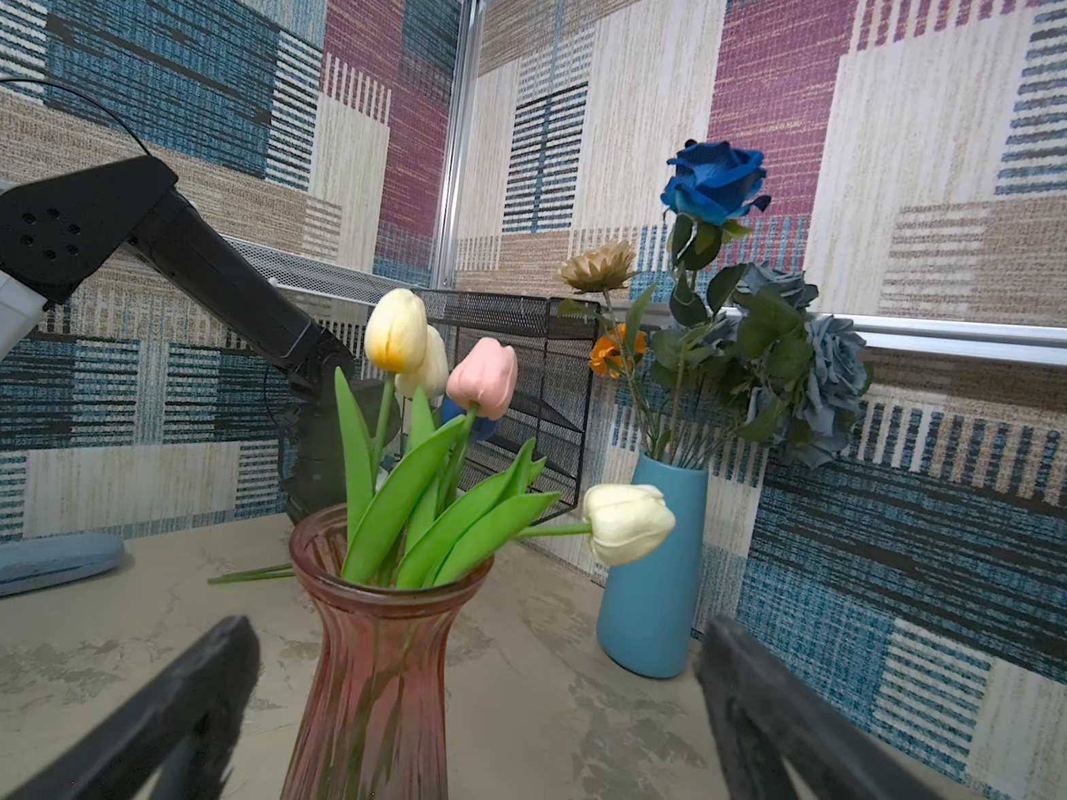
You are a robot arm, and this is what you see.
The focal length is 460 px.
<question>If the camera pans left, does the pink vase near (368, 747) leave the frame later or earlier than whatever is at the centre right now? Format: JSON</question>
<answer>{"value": "later"}</answer>
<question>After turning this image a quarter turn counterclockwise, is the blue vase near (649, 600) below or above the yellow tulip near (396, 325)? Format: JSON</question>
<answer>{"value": "above"}</answer>
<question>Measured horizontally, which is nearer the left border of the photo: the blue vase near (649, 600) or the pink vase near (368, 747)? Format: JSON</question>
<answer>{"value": "the pink vase"}</answer>
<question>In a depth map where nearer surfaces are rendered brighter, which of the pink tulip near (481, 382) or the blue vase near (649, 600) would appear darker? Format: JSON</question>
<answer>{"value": "the blue vase"}</answer>
